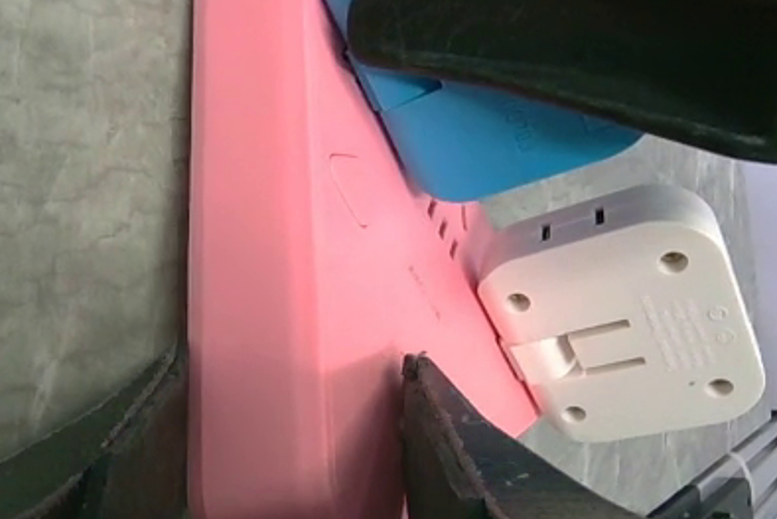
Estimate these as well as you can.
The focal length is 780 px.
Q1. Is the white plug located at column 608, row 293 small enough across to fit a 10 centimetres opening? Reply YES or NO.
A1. YES

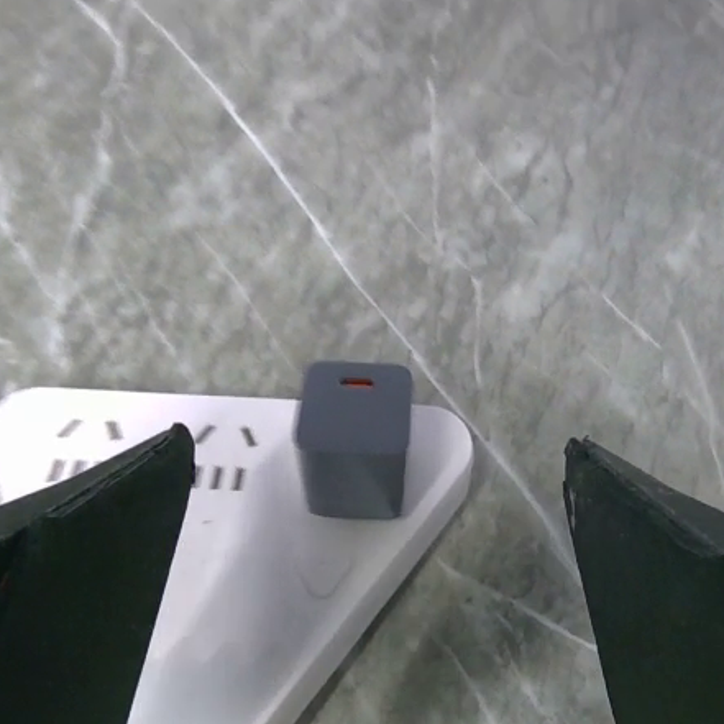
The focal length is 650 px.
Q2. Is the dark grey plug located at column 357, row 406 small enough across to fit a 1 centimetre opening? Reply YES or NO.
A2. NO

